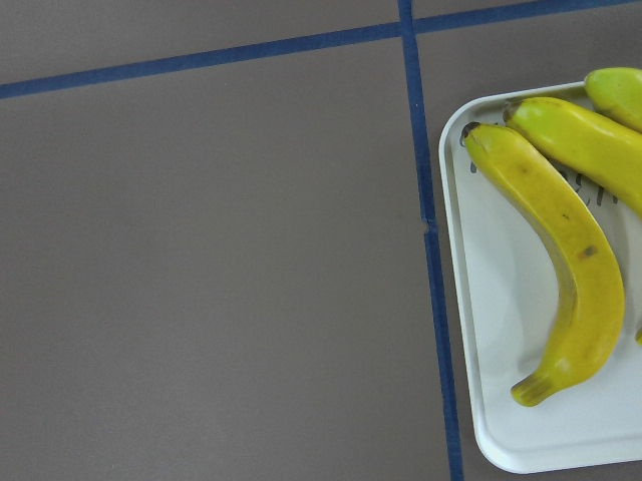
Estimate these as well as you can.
| camera range to pixel (392,90) | 0.32 metres. |
| pixel (626,30) camera range | 0.31 metres. |
| true distance pixel (392,90) to pixel (371,165) | 0.05 metres. |
| camera depth of pixel (417,25) | 0.32 metres. |
| point-to-point distance pixel (636,120)–pixel (510,130) | 0.08 metres. |
| pixel (371,165) depth | 0.33 metres. |
| Distance (pixel (417,25), pixel (626,30)) | 0.14 metres. |
